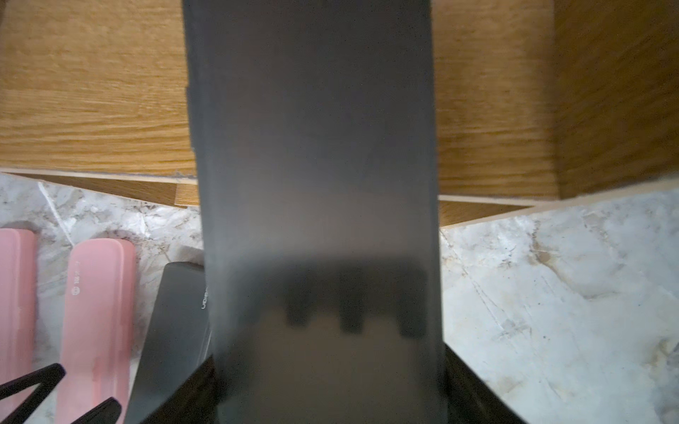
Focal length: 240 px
L/R offset to the translucent pink pencil case located at (x=102, y=265) = left by 11 inches
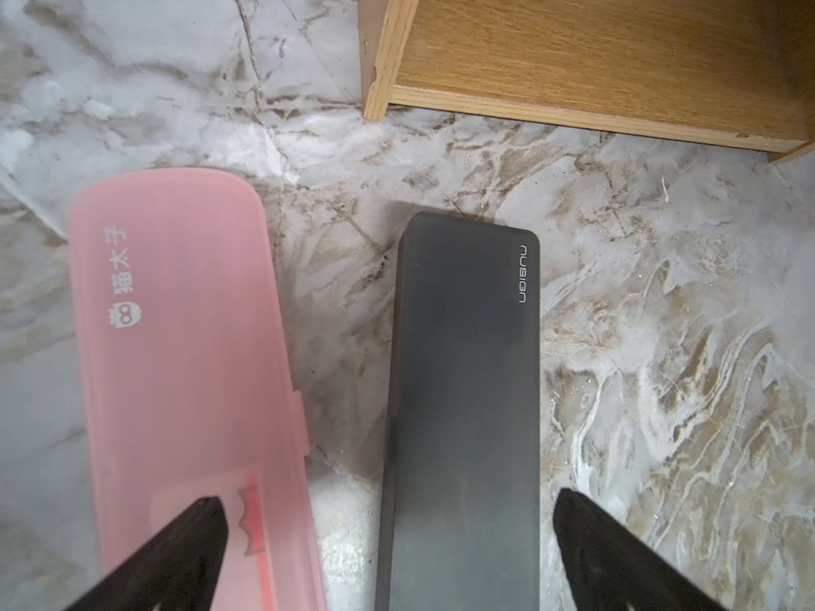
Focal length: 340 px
L/R offset to the black case located at (x=459, y=516) = right by 1 inch
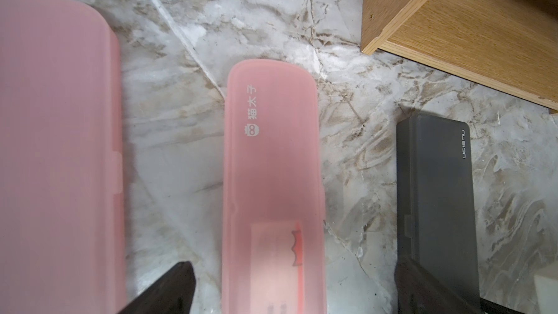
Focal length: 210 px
L/R offset to the black case located at (x=436, y=202) = right by 5 inches
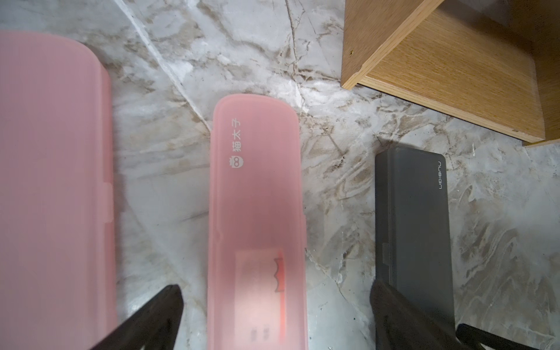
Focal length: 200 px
L/R offset to the black case located at (x=413, y=243) = right by 5 inches
